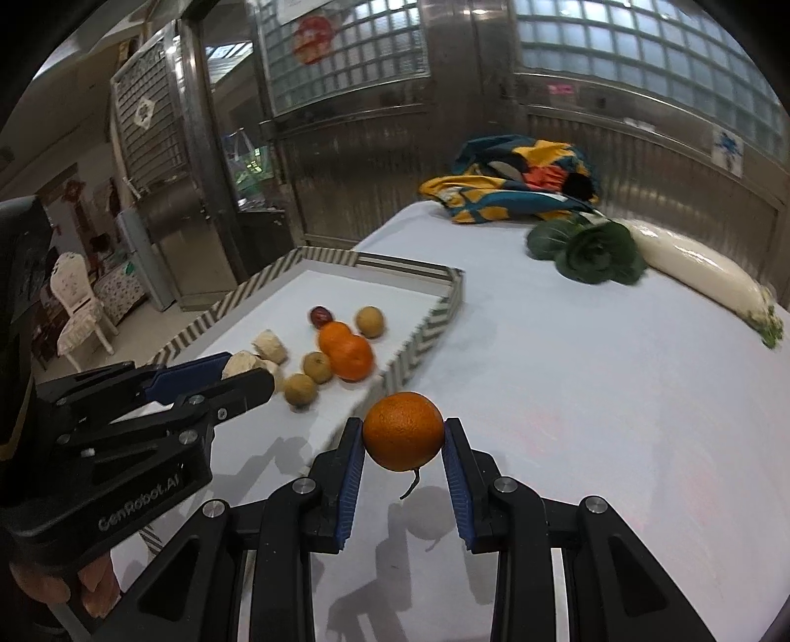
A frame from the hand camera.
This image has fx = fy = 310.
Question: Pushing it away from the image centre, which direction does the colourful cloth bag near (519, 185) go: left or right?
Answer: Right.

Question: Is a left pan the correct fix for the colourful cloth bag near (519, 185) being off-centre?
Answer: No.

